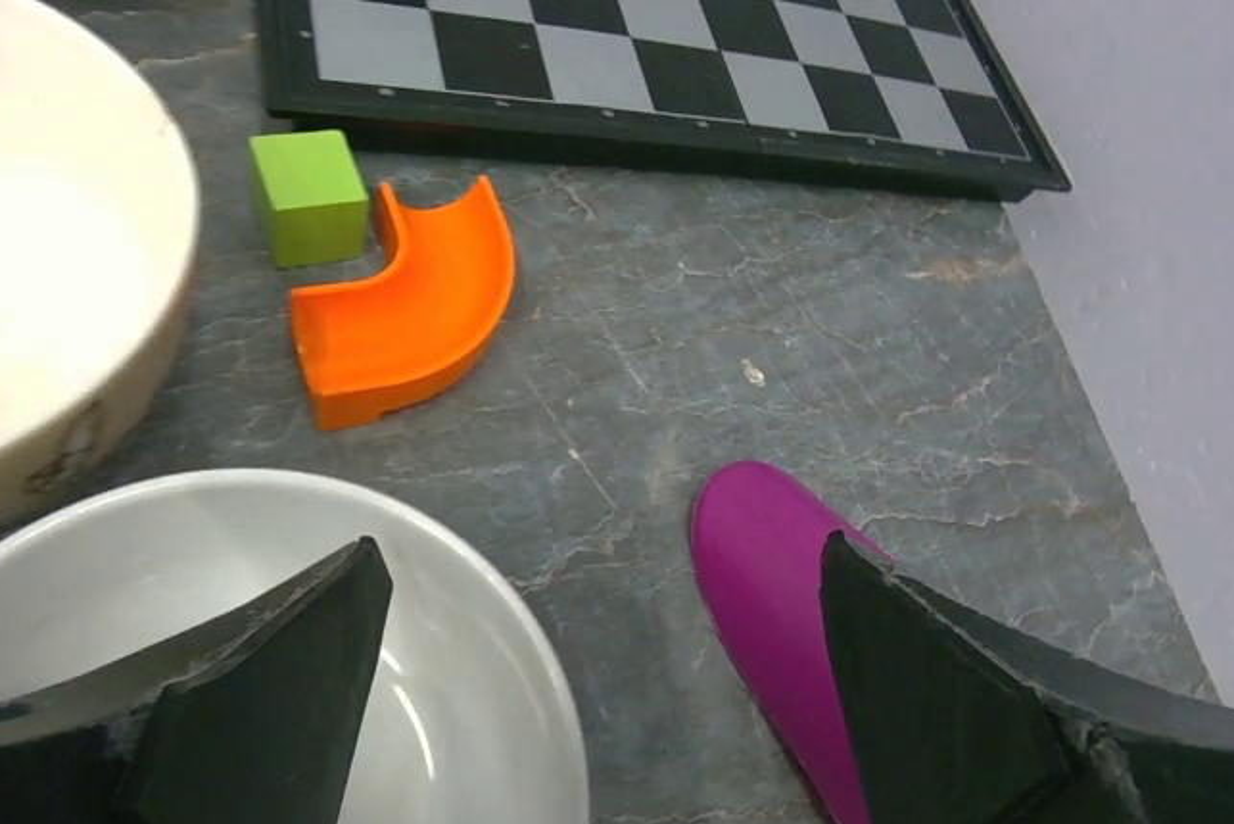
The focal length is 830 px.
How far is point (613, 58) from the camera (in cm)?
28.2
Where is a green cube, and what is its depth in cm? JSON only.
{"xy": [309, 196], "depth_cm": 21.2}
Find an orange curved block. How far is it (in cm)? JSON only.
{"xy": [400, 308], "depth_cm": 21.8}
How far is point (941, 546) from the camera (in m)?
0.26
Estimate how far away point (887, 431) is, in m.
0.28
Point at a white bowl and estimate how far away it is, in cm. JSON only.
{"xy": [473, 728], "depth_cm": 16.9}
